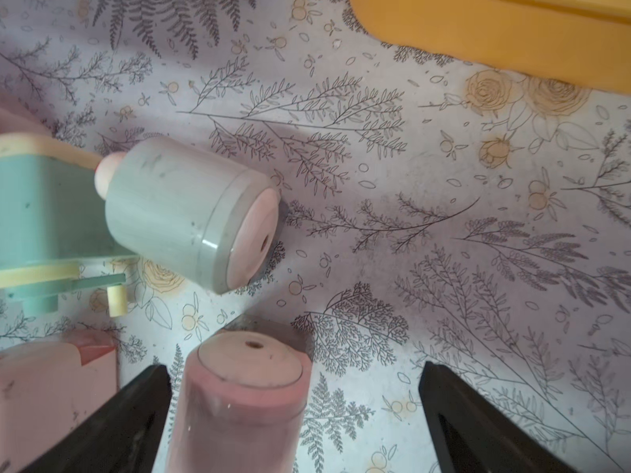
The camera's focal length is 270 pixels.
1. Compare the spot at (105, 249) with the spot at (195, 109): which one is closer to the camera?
the spot at (105, 249)
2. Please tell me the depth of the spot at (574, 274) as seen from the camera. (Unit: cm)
17.9 cm
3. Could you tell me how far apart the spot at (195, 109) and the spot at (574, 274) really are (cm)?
27.5 cm
